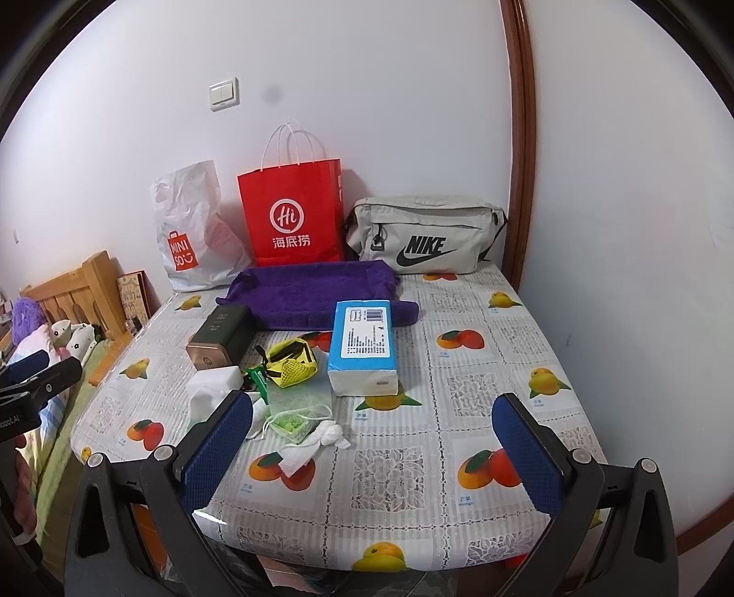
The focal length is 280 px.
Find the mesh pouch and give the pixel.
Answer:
[294, 420]

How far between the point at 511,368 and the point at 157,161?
1073 mm

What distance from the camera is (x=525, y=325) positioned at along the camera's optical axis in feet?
1.61

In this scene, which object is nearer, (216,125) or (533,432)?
(533,432)

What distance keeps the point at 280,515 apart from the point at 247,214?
2.060 feet

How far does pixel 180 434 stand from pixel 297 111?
2.455 feet

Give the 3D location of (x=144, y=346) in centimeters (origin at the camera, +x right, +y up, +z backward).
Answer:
(-50.6, -7.4, -47.2)

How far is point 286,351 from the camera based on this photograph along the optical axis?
1.383ft

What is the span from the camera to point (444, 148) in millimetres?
639

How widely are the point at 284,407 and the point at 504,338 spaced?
0.38 metres

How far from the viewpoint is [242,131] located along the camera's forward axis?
591 mm

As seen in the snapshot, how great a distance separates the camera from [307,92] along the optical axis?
548mm

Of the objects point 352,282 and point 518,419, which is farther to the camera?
point 352,282

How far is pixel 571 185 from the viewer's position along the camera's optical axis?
467 mm

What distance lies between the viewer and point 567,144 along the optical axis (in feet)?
1.44

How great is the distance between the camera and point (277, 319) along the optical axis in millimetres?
495

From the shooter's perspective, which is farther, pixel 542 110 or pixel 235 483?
pixel 542 110

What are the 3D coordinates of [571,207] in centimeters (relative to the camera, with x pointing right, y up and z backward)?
(44.5, 23.4, -48.8)
